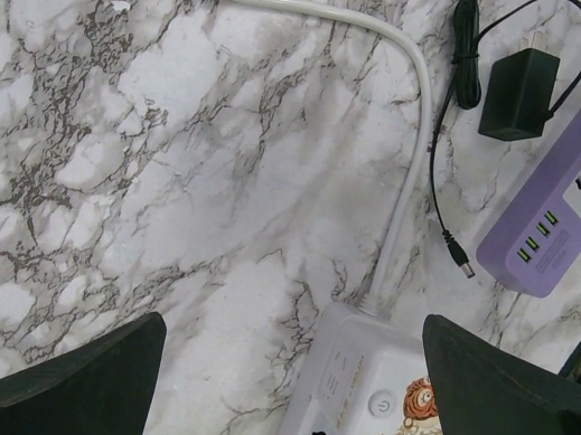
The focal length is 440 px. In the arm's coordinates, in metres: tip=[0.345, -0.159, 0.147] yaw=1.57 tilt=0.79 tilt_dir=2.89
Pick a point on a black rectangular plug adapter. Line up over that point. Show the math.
Black rectangular plug adapter: pixel (522, 84)
Going straight down, the gripper lands at: (249, 276)
Error right in the picture ≈ 0.163 m
Error up in the picture ≈ 0.118 m
Picture right, in the arm's axes = (cos(yaw), sin(yaw)) = (cos(1.57), sin(1.57)) = (0.001, 1.000)
Picture up, in the arm's axes = (-sin(yaw), cos(yaw)) = (-1.000, 0.001)
Move = error right * picture right + error up * picture up = 0.163 * (0.001, 1.000) + 0.118 * (-1.000, 0.001) = (-0.118, 0.163) m
New position = tip + move = (0.345, -0.159) + (-0.118, 0.163) = (0.227, 0.004) m
Length of the move = sqrt((-0.118)^2 + 0.163^2) = 0.201 m
Lined up before moving (within 0.02 m)? 0.201 >= 0.02, so no
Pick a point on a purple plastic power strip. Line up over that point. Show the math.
Purple plastic power strip: pixel (526, 268)
Going straight down, the gripper lands at: (249, 276)
Error right in the picture ≈ 0.181 m
Error up in the picture ≈ 0.003 m
Picture right, in the arm's axes = (cos(yaw), sin(yaw)) = (cos(1.57), sin(1.57)) = (0.001, 1.000)
Picture up, in the arm's axes = (-sin(yaw), cos(yaw)) = (-1.000, 0.001)
Move = error right * picture right + error up * picture up = 0.181 * (0.001, 1.000) + 0.003 * (-1.000, 0.001) = (-0.003, 0.181) m
New position = tip + move = (0.345, -0.159) + (-0.003, 0.181) = (0.342, 0.022) m
Length of the move = sqrt((-0.003)^2 + 0.181^2) = 0.181 m
Lined up before moving (within 0.02 m)? 0.181 >= 0.02, so no
